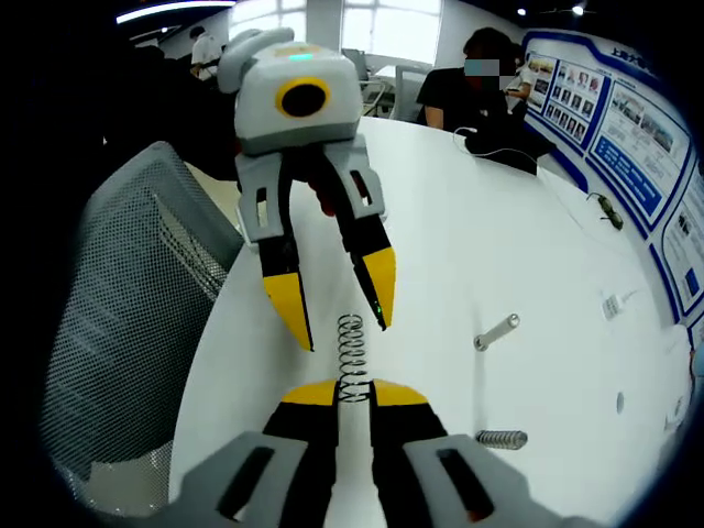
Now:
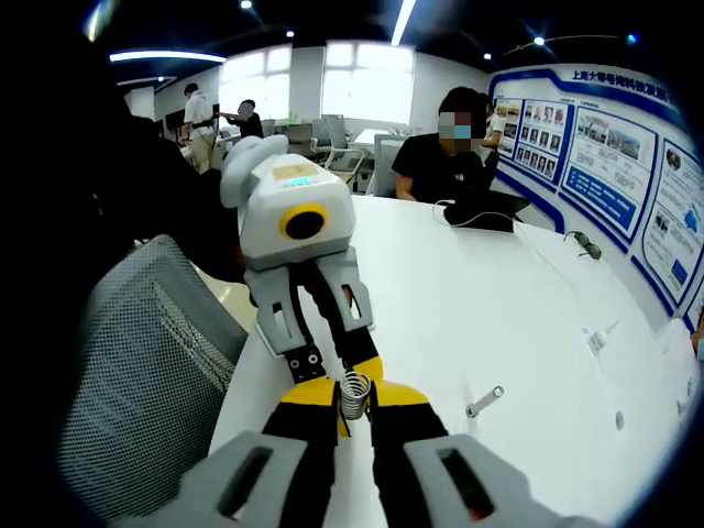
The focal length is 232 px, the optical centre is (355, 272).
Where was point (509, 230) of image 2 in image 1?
[532, 172]
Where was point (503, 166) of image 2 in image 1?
[530, 119]
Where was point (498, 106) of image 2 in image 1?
[531, 60]
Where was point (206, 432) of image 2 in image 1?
[196, 350]
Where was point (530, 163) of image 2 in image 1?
[560, 122]
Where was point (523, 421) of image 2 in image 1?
[532, 368]
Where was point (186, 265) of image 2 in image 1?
[184, 172]
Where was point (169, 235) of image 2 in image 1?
[168, 142]
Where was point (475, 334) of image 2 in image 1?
[490, 261]
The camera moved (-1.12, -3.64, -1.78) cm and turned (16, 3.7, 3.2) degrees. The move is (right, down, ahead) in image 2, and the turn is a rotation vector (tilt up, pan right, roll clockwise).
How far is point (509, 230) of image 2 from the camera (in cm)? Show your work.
Same point in image 1: (532, 172)
Lens distortion: too large to triangulate
Depth by eye ≈ 56.5 cm
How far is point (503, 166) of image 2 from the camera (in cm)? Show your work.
Same point in image 1: (530, 119)
Lens distortion: too large to triangulate
Depth by eye ≈ 296.1 cm
